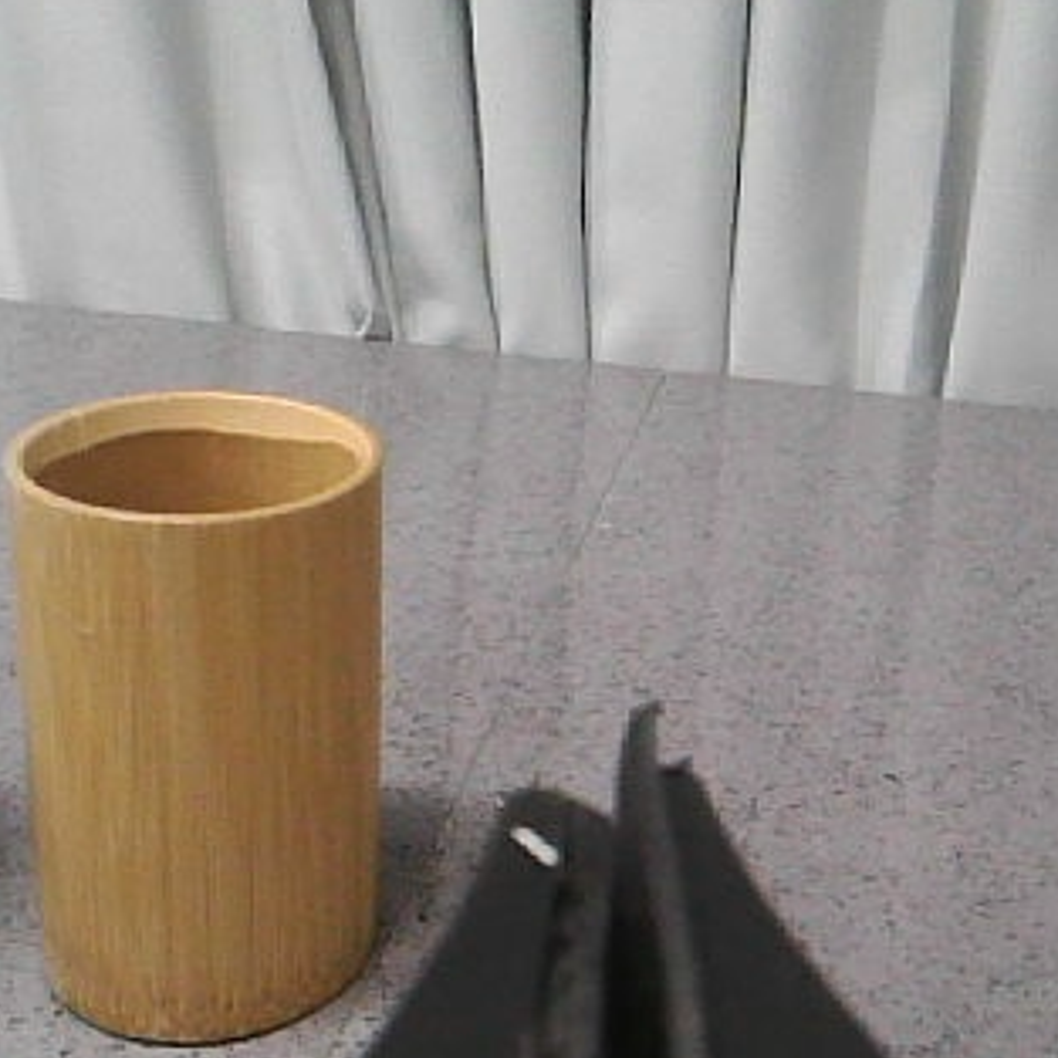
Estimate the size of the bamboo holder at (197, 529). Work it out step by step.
Actual size ≈ 15.1 cm
Opposite edges: (194, 393), (194, 1042)
Size in the image = 1042 − 393 = 649 px
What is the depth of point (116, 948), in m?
0.374
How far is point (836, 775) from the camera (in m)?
0.497
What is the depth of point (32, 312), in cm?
89.0
